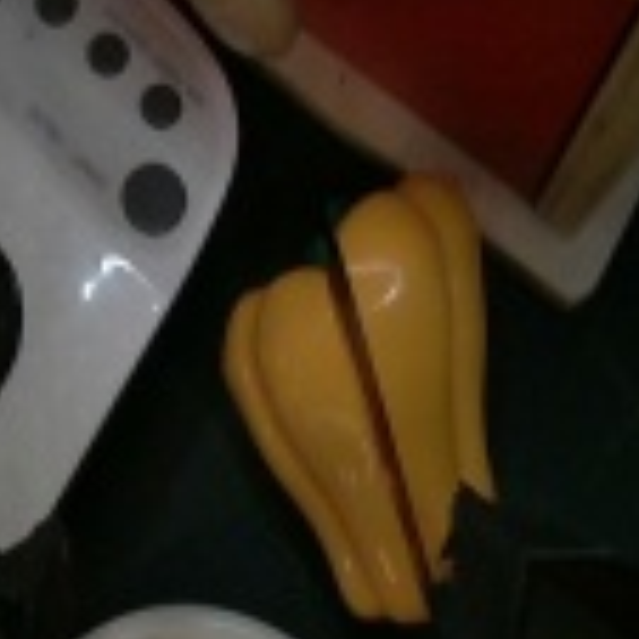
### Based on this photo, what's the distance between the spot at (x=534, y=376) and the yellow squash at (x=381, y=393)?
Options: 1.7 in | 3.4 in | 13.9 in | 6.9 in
1.7 in

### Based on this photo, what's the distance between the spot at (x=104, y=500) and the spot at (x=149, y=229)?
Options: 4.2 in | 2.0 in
2.0 in

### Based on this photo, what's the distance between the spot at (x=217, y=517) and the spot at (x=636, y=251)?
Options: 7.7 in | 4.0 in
4.0 in

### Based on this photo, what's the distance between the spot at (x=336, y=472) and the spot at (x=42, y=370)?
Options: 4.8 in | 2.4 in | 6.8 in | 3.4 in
2.4 in

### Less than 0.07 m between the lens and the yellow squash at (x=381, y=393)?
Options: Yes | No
No

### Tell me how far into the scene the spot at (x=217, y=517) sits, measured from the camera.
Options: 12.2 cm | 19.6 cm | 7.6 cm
19.6 cm

